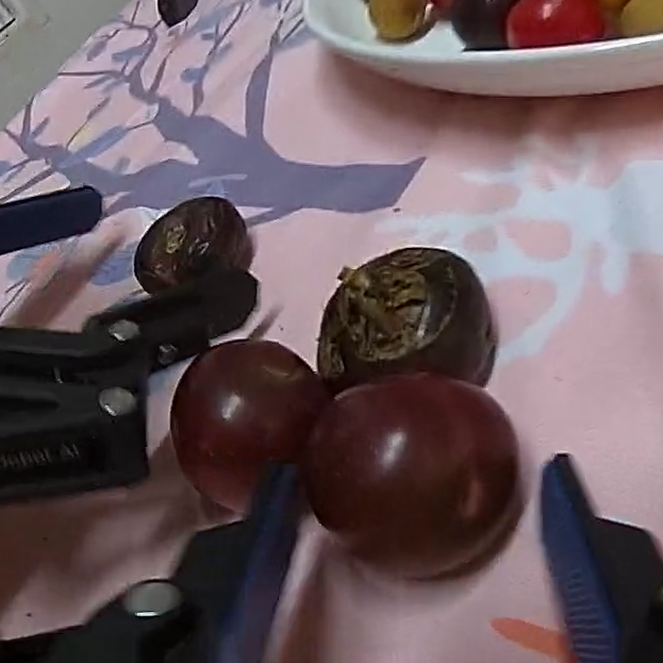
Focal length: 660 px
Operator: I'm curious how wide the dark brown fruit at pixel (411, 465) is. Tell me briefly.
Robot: The real-world width of the dark brown fruit at pixel (411, 465) is close to 39 millimeters.
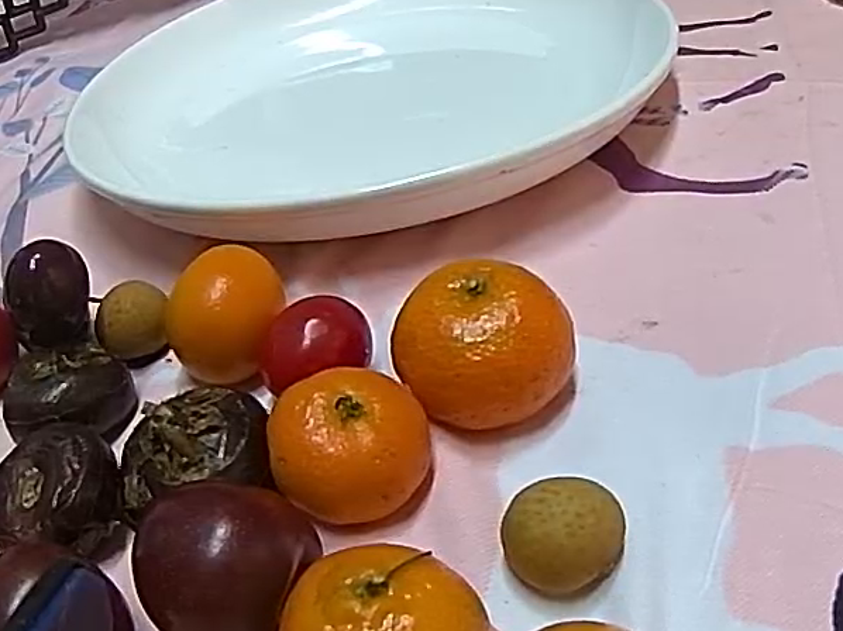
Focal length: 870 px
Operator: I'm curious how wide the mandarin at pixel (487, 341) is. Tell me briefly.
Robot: The real-world width of the mandarin at pixel (487, 341) is close to 42 millimeters.
